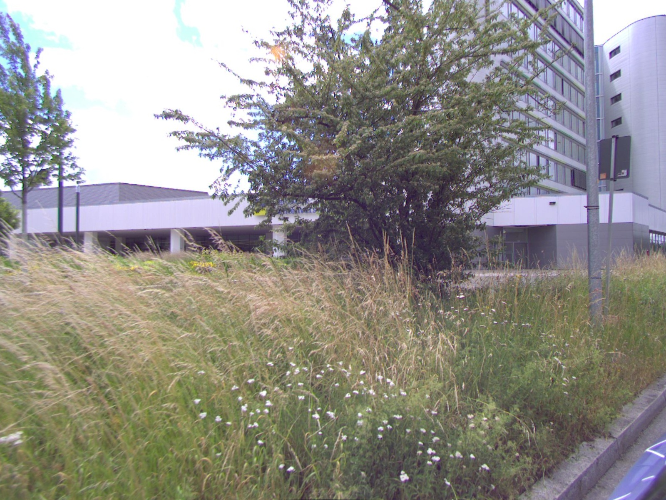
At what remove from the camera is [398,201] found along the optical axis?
23.6ft

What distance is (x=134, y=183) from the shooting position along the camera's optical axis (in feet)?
160

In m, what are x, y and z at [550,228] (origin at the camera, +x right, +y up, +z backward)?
(17.98, 1.72, -34.41)

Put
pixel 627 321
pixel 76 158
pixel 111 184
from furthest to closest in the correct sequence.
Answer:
1. pixel 111 184
2. pixel 76 158
3. pixel 627 321

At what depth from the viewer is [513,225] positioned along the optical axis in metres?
36.4

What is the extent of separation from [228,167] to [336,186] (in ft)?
7.63

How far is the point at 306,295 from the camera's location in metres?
5.08

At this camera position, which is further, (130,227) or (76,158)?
(130,227)

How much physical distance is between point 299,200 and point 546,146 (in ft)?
143

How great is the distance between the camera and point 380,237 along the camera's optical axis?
8742 millimetres

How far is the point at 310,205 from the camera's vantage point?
933 centimetres

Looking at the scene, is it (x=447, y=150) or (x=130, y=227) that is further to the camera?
(x=130, y=227)

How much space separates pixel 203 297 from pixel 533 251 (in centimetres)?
3728

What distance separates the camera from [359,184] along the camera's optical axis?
245 inches

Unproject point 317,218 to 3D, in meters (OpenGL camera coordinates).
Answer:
(-0.34, 0.66, -8.90)

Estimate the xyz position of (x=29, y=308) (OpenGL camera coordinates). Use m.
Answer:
(-2.33, -0.43, -3.14)

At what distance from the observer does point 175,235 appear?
116 feet

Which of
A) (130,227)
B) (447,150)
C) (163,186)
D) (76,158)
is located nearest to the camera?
(447,150)

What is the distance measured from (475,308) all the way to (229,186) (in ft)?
16.5

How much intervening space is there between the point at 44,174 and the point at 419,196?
31.7 ft

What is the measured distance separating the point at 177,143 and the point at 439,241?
196 inches

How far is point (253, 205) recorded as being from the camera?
837 cm

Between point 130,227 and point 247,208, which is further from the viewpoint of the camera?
point 130,227
